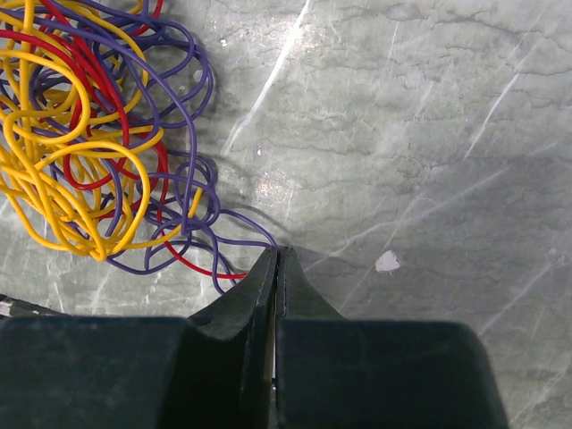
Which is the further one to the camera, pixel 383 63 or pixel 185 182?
pixel 185 182

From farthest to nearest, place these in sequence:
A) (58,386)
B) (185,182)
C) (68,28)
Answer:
(185,182), (68,28), (58,386)

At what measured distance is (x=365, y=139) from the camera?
0.13m

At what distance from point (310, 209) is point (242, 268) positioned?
4.3 centimetres

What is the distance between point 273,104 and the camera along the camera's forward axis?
0.14 meters

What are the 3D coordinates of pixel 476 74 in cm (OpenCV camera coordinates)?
(6.3, -4.7, 11.9)

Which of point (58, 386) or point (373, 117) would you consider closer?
point (58, 386)

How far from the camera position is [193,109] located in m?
0.14

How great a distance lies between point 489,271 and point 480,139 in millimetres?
50

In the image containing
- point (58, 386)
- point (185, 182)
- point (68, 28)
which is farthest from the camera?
point (185, 182)

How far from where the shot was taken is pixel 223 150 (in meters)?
0.15

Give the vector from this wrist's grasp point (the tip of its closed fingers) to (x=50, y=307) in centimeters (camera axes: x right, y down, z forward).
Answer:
(-13.0, 3.4, 4.5)

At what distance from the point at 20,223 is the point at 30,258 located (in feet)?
0.06

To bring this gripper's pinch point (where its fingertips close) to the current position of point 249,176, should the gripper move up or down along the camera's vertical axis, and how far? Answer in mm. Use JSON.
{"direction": "up", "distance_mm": 34}

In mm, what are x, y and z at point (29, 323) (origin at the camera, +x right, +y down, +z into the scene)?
(-25, 11, 33)

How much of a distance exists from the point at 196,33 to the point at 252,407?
132 millimetres

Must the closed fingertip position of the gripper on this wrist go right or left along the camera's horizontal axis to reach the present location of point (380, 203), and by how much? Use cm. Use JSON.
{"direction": "right", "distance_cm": 3.9}

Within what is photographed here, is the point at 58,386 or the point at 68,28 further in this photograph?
the point at 68,28

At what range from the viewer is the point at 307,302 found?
0.290 ft

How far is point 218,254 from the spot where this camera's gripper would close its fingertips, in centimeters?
3.0

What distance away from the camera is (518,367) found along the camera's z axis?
141 millimetres

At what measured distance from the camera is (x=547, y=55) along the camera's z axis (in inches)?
4.44

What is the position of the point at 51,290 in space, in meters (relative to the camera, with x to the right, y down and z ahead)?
(-0.133, 0.043, 0.191)

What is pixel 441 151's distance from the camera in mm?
127

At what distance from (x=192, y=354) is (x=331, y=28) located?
123mm

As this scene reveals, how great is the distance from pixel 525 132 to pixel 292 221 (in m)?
0.09

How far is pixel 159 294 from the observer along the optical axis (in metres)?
0.17
